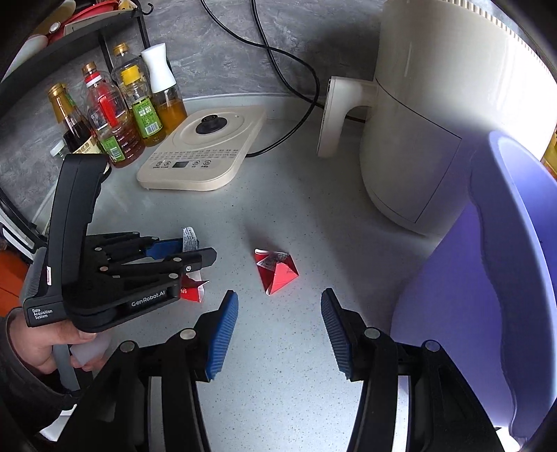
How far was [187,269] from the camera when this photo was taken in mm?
161

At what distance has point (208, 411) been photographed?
0.133 metres

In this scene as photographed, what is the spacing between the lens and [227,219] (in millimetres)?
242

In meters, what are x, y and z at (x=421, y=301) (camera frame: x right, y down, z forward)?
(0.097, 0.043, 0.117)

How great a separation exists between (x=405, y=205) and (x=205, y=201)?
0.233 meters

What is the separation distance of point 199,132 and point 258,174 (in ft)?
0.462

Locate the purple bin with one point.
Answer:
[487, 278]

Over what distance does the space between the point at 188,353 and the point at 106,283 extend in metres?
0.078

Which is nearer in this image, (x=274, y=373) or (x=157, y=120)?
(x=274, y=373)

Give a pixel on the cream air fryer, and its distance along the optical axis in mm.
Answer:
(435, 114), 106 mm

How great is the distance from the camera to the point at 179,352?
61 mm

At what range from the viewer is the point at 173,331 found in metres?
0.174

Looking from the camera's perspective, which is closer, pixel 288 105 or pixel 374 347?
pixel 374 347

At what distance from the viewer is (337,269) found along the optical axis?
0.661ft

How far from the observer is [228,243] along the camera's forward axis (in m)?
0.224

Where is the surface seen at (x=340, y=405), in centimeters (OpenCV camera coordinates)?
(5.2, 14.0, 13.3)

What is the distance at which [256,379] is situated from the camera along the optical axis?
0.151m

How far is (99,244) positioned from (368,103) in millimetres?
302

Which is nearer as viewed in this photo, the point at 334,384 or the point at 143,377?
the point at 143,377
